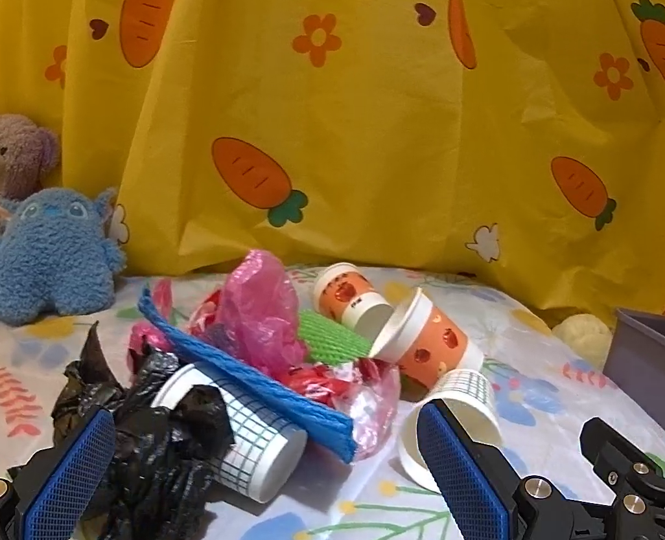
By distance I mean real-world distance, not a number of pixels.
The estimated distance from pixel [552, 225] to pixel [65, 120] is 79 cm.
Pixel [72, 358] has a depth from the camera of 31 cm.
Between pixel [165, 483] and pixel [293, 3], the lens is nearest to pixel [165, 483].
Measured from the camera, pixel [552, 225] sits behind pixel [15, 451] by 42 cm.
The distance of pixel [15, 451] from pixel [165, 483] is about 15 cm.
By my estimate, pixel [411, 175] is 51 cm from the camera.
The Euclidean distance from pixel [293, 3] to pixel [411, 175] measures 31 cm.
